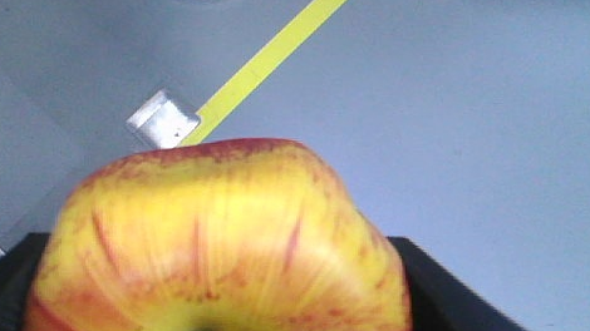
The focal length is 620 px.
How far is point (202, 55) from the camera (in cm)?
132.2
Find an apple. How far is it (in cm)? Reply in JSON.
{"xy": [217, 302], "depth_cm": 9.6}
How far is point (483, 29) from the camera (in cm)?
126.5
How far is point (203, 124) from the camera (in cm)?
124.7
